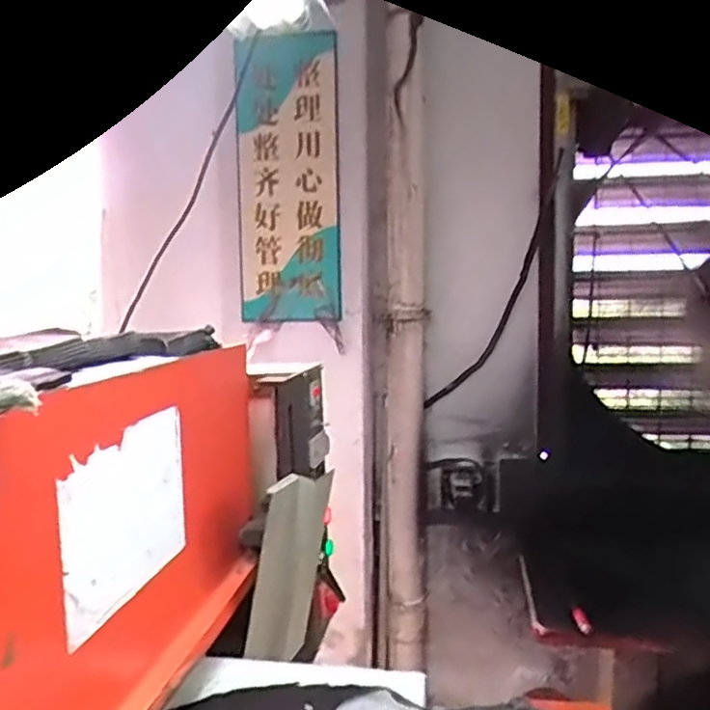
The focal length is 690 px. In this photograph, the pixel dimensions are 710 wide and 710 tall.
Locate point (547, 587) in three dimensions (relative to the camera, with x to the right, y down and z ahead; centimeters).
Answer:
(47.7, 57.5, 171.6)

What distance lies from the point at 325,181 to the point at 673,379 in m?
1.137

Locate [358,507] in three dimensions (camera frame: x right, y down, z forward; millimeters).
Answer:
(10, 448, 2028)

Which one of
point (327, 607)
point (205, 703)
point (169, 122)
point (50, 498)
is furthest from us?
point (169, 122)

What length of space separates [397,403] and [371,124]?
2.488ft

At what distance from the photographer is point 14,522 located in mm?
521

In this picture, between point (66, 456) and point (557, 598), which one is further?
point (557, 598)

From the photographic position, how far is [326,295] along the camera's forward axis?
1812 millimetres

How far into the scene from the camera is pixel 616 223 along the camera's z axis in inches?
66.68

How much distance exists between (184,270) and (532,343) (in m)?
0.963

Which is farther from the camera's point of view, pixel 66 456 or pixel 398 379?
pixel 398 379

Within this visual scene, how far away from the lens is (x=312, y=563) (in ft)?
3.417

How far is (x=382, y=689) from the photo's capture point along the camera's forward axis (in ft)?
2.651

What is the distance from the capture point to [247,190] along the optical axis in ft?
5.792

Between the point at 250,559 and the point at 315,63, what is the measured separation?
115.6 centimetres

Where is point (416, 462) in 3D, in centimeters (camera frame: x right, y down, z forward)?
(18.2, 31.9, 205.4)

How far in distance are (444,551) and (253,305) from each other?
100.0cm

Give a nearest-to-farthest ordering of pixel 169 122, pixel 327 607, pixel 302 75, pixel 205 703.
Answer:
pixel 205 703 < pixel 327 607 < pixel 302 75 < pixel 169 122

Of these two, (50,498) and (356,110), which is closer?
(50,498)

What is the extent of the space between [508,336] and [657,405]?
530 millimetres

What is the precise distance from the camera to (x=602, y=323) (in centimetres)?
197.7

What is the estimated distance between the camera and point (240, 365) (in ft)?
3.298

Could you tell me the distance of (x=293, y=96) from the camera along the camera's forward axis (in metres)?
1.658
